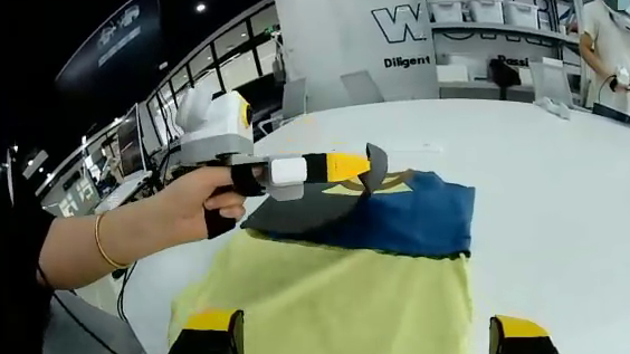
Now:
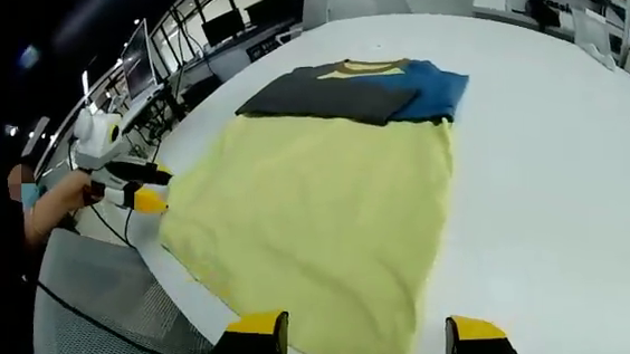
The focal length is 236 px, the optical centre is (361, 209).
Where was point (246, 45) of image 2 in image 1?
hidden
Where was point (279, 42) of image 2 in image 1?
[262, 131]
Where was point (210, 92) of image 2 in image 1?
hidden
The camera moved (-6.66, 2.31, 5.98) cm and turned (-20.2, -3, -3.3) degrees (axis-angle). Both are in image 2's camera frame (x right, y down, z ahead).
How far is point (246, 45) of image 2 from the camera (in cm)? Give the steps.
Match in image 1: hidden, so can't triangulate
Estimated depth ≈ 155.5 cm
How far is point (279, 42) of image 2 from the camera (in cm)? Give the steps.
Match in image 1: (262, 131)
Lens distortion: too large to triangulate
Estimated depth ≈ 175.9 cm
